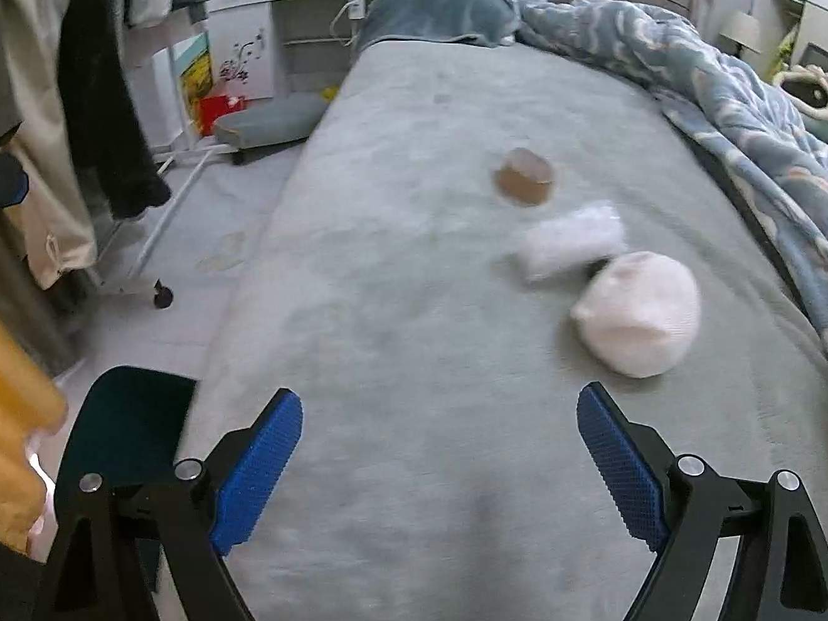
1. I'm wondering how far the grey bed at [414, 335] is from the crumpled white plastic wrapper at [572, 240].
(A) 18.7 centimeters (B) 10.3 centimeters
(B) 10.3 centimeters
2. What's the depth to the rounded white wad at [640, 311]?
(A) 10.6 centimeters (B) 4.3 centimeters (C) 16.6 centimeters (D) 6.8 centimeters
(C) 16.6 centimeters
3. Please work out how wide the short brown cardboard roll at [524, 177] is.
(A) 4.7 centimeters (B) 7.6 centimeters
(A) 4.7 centimeters
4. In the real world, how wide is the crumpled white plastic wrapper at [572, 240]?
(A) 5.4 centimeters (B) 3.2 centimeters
(B) 3.2 centimeters
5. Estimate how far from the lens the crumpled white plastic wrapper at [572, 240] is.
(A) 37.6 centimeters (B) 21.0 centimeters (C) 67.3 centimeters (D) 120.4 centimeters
(B) 21.0 centimeters
